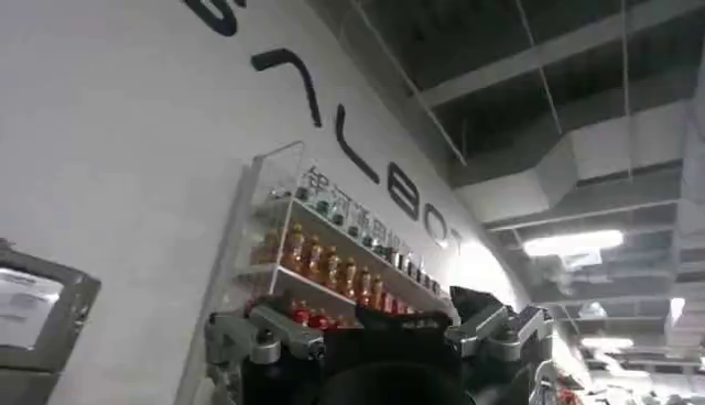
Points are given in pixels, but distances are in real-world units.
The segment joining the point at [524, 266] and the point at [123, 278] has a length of 6.8 ft.
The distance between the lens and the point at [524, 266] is 6.8 ft.
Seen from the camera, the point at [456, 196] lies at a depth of 4.8 ft.
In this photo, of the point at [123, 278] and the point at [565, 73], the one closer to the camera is the point at [123, 278].
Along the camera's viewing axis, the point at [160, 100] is 1.6 ft out.
